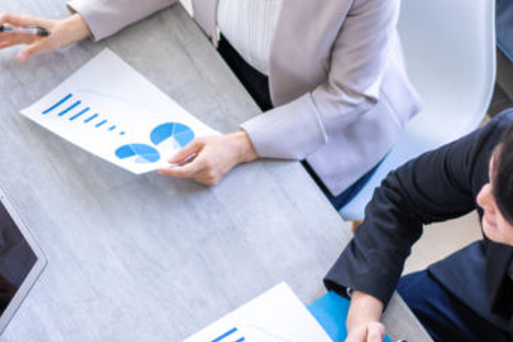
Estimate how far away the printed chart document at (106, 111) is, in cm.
197.2
